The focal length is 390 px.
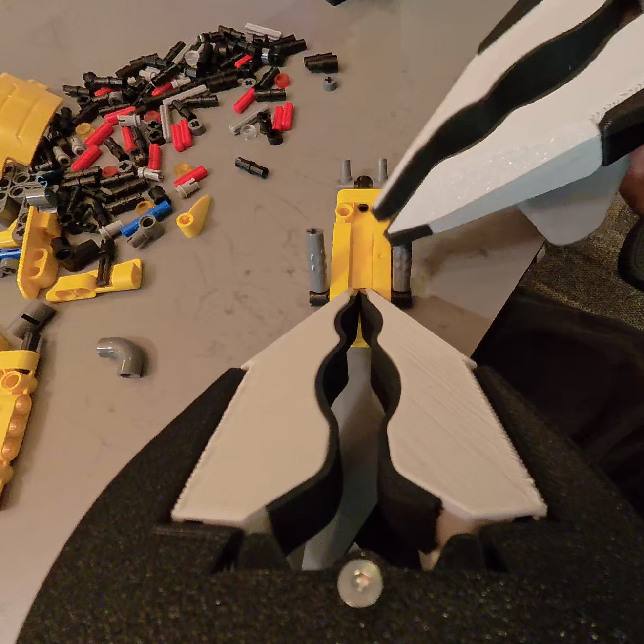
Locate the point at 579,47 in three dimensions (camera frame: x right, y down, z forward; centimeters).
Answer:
(8.1, -8.5, 11.7)

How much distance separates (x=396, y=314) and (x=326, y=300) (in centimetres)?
4.8

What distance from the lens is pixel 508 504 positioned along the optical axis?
0.203 ft

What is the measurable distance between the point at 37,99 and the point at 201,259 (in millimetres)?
126

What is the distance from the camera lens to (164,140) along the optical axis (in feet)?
0.691

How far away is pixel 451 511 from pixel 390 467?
0.042ft

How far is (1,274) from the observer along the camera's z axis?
0.606ft

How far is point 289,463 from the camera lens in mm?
73

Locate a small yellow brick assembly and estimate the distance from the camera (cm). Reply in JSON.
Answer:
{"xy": [359, 249], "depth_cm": 16.6}

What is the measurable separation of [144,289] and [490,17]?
244mm

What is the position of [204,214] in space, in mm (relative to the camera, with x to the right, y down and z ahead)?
(-52, -48, 187)

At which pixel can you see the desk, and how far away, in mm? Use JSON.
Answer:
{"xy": [224, 310], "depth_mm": 168}

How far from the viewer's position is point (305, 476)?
0.069m

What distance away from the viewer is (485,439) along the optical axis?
0.241 feet

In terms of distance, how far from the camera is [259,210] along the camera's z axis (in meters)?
0.187

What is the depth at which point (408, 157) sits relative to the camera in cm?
13.4
